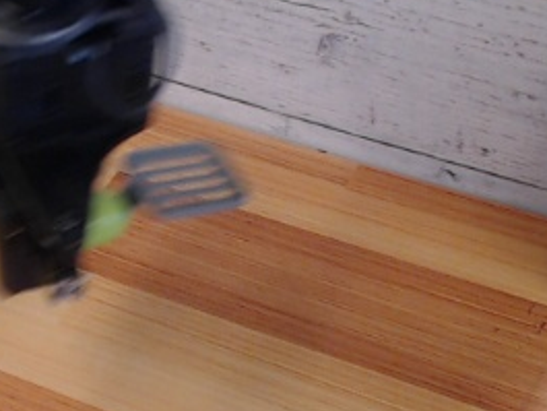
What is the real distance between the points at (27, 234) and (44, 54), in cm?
5.9
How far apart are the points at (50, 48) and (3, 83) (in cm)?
1.7
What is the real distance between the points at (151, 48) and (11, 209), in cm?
6.2
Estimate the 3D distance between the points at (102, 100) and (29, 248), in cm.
5.2
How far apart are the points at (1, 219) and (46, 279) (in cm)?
4.2
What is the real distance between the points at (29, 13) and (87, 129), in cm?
5.0
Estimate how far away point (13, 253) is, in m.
0.382
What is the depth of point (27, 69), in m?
0.344
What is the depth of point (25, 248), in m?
0.382
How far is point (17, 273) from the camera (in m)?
0.394
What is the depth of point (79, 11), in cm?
33.3
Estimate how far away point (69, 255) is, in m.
0.360
